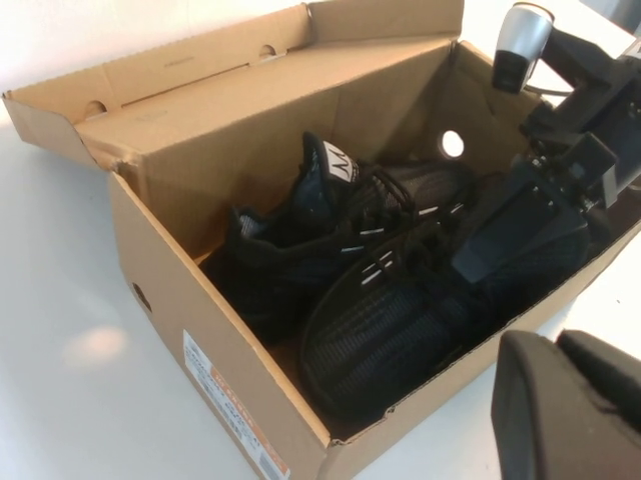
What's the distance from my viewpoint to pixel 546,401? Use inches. About 3.4 in.
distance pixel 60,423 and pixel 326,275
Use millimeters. About 200 mm.
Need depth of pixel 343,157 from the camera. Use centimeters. About 43.6 cm.
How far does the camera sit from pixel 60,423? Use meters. About 0.396 m.
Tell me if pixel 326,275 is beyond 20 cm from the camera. Yes.
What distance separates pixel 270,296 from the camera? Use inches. About 16.6 in.
